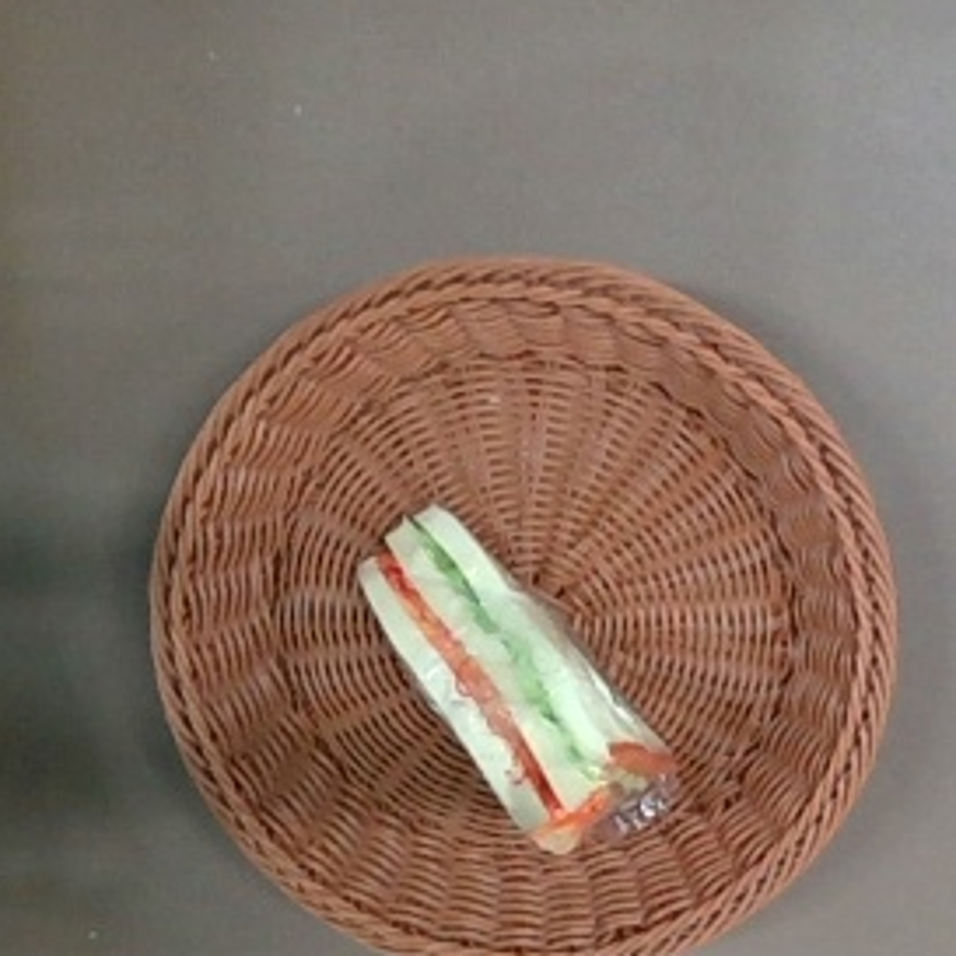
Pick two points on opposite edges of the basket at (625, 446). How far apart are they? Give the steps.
Physical span ≈ 28.9 cm
Edges: (155, 619), (894, 619)
Span in pixels = 894 - 155 = 739 px
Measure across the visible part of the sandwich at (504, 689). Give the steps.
Physical span ≈ 5.3 cm
Edges: (456, 731), (565, 638)
Span in pixels = √((565 - 456)² + (731 - 638)²) = 143 px
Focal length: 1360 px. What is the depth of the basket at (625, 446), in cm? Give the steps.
Depth = focal length · physical span / span in pixels = 1360 · 28.9 / 739 = 53.2 cm
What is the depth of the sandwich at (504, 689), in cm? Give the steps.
Depth = focal length · physical span / span in pixels = 1360 · 5.3 / 143 = 50.4 cm
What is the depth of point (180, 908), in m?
0.627
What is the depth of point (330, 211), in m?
0.547
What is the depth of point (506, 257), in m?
0.497
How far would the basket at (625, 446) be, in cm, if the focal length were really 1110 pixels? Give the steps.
Depth = focal length · physical span / span in pixels = 1110 · 28.9 / 739 = 43.4 cm
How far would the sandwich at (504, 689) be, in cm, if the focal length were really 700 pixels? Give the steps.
Depth = focal length · physical span / span in pixels = 700 · 5.3 / 143 = 25.9 cm
